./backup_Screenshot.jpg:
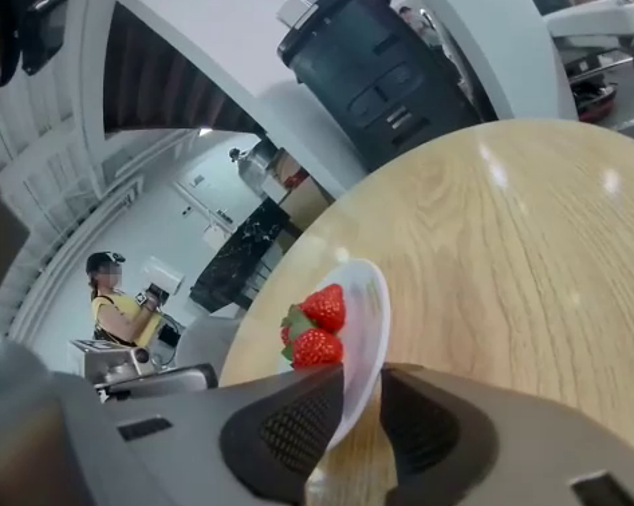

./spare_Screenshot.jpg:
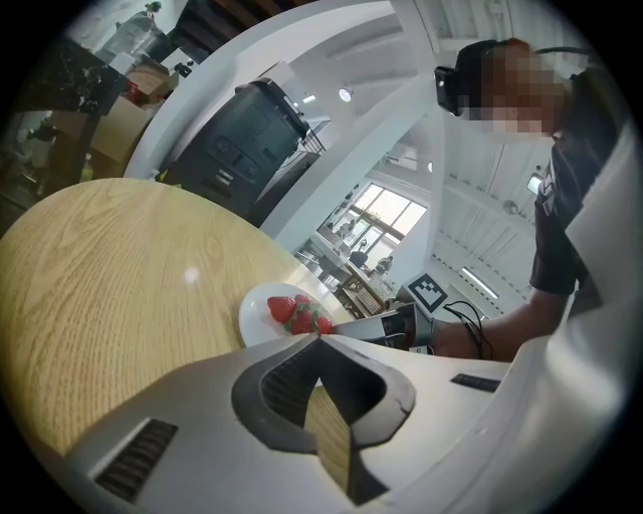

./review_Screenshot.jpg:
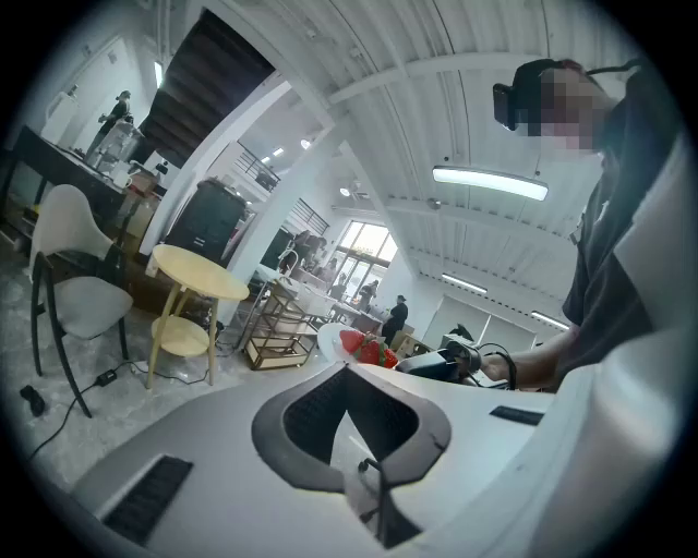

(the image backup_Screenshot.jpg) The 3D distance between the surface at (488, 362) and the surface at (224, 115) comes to 284.5 cm.
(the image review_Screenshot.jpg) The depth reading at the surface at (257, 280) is 155.9 cm.
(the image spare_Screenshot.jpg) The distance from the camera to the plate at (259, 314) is 17.4 cm.
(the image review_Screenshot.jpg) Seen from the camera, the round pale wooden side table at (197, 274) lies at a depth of 66.4 cm.
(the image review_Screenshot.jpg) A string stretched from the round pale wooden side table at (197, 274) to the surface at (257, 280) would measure 91.2 cm.
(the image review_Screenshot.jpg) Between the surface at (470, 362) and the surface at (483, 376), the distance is 3.2 cm.
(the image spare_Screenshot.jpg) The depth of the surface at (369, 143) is 73.6 cm.
